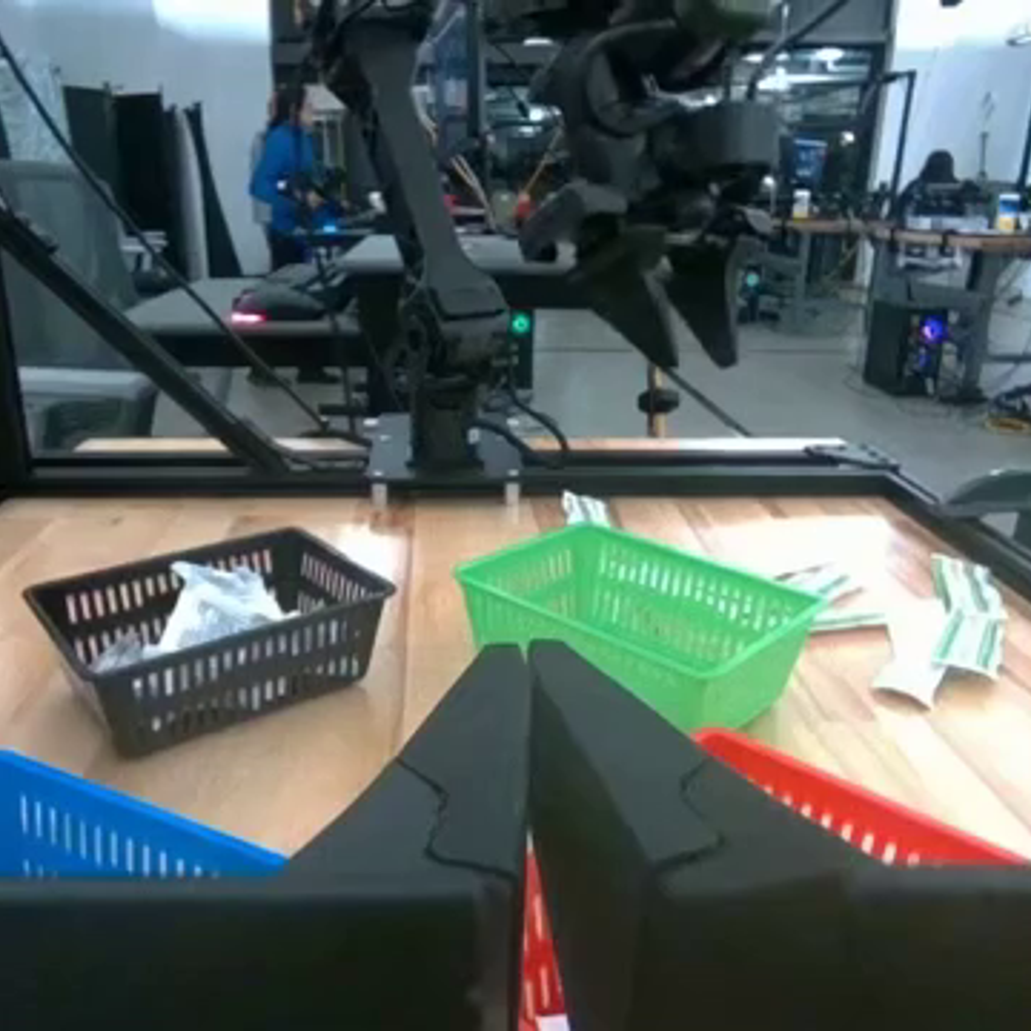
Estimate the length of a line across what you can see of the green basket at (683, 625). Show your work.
Physical span ~ 17.1 cm
Edge pixels: (459, 568), (789, 675)
Apparent span = sqrt((789 - 459)**2 + (675 - 568)**2) = 347 px
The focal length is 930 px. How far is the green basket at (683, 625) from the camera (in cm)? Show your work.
Depth = focal length * physical span / apparent span = 930 * 17.1 / 347 = 45.8 cm
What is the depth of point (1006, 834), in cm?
37.8
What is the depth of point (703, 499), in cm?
76.5
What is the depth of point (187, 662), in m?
0.419
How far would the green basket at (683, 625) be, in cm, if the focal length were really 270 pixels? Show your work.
Depth = focal length * physical span / apparent span = 270 * 17.1 / 347 = 13.3 cm
